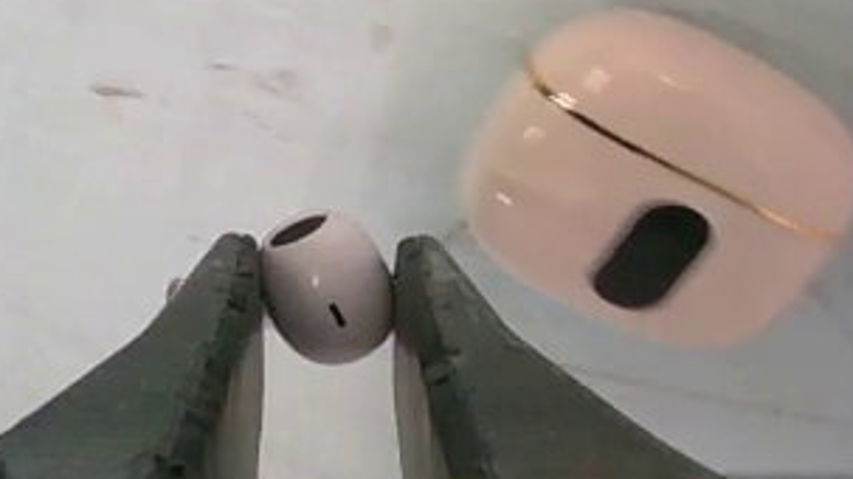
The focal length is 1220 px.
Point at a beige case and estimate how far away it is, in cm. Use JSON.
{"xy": [657, 145], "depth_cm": 16.3}
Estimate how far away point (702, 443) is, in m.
0.214
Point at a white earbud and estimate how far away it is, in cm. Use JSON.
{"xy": [325, 269], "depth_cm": 14.0}
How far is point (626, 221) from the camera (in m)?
0.167
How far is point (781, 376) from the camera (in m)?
0.207
